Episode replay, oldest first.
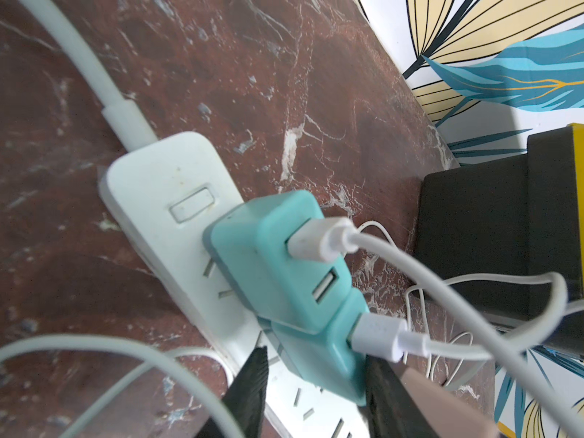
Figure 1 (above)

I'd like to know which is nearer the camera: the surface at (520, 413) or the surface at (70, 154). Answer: surface at (70, 154)
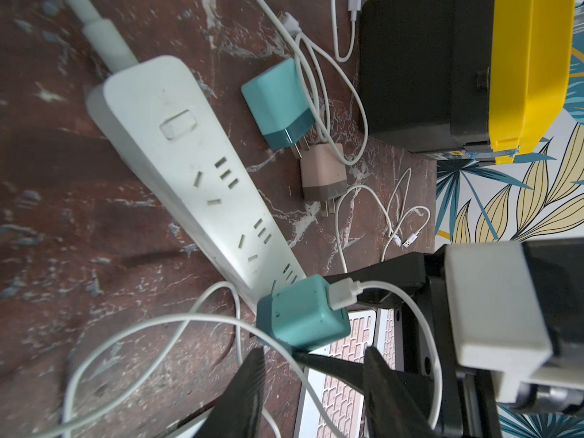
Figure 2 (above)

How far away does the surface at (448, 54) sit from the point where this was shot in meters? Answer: 0.212
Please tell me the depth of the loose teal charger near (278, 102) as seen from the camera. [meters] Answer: 0.162
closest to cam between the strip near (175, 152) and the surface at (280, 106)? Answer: strip near (175, 152)
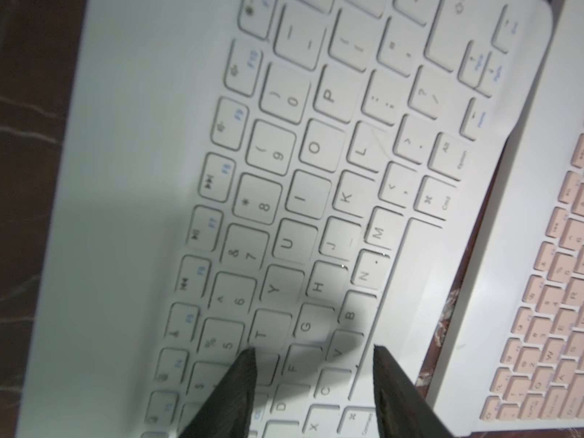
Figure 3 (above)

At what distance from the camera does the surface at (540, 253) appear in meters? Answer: 0.102
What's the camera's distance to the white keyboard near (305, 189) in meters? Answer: 0.083
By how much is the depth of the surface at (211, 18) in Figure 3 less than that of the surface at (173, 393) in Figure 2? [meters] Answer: 0.077
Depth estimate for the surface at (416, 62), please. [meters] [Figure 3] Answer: 0.080
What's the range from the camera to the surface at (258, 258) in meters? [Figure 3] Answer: 0.084
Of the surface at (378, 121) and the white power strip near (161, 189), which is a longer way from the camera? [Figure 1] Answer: surface at (378, 121)
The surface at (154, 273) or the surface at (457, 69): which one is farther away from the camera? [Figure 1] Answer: surface at (457, 69)
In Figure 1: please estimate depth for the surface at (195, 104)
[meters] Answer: 0.128
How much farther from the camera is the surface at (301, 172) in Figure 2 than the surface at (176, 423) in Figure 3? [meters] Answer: 0.125
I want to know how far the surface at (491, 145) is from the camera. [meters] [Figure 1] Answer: 0.389
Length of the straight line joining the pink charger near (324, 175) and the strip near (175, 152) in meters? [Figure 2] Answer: 0.118
